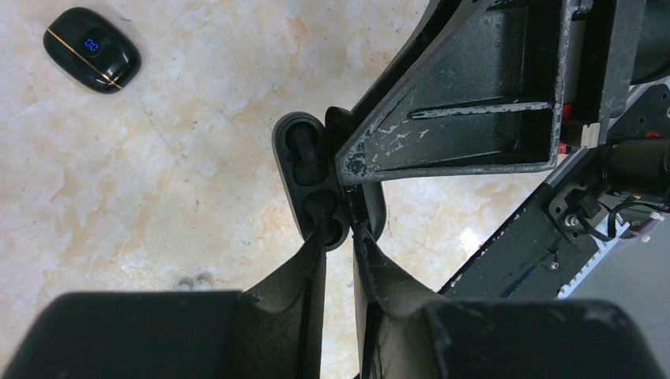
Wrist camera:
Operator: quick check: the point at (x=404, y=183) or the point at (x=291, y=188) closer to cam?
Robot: The point at (x=291, y=188).
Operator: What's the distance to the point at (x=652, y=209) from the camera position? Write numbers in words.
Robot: Forty-one centimetres.
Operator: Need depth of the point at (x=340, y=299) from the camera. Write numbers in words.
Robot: Thirty-three centimetres.
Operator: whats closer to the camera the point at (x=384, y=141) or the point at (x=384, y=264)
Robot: The point at (x=384, y=264).
